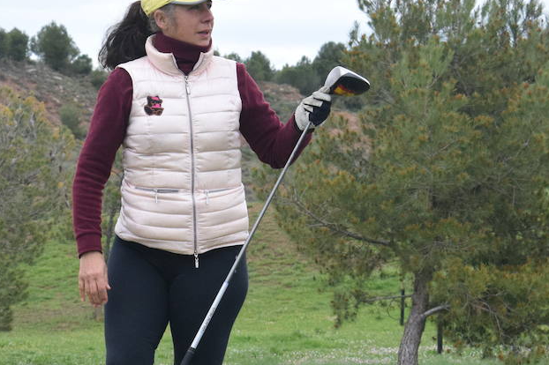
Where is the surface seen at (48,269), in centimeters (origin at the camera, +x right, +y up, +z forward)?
(-1095, -419, 5922)

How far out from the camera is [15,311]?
5060 centimetres

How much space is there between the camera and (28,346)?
38.3 meters

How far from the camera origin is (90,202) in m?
5.43

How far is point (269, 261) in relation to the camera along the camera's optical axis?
5936cm

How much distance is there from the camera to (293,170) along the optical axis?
2421cm

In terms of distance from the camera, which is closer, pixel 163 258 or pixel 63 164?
pixel 163 258

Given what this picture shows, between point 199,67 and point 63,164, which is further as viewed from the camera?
point 63,164

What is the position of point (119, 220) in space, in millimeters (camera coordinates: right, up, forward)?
(-699, -172, 5559)

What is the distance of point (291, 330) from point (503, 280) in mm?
23147

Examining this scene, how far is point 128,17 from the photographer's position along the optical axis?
227 inches

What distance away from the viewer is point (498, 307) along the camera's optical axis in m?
21.3

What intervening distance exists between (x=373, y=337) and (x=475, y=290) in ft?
73.1

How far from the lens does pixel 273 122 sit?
5.75m

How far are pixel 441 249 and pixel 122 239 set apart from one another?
649 inches

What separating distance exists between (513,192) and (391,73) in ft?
9.74

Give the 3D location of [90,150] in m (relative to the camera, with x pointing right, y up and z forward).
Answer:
(-0.80, 0.14, 5.36)

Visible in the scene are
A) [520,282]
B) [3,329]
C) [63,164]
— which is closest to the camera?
[520,282]

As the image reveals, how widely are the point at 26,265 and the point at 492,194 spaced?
4040 centimetres

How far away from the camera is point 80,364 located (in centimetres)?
3243

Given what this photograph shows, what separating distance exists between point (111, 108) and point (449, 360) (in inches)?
1069

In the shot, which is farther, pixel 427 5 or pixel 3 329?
pixel 3 329

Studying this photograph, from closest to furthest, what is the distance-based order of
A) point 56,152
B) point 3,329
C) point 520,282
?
point 520,282, point 3,329, point 56,152
